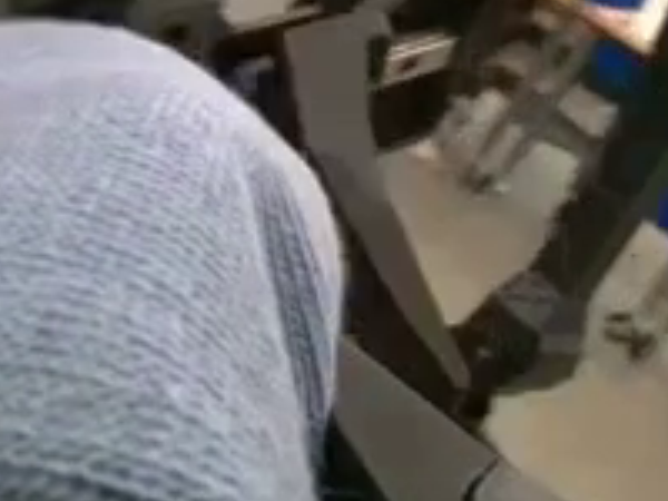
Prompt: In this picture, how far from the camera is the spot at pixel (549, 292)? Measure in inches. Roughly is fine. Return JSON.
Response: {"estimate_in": 32}

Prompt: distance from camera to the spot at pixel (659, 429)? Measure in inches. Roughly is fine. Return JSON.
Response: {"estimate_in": 164}

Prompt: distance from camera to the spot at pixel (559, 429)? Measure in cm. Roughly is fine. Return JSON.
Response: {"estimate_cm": 369}

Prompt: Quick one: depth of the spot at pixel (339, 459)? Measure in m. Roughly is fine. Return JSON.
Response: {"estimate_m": 0.08}

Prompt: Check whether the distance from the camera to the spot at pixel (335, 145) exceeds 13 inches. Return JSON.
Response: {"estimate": false}

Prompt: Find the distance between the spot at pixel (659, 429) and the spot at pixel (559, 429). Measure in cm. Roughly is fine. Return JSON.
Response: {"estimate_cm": 64}

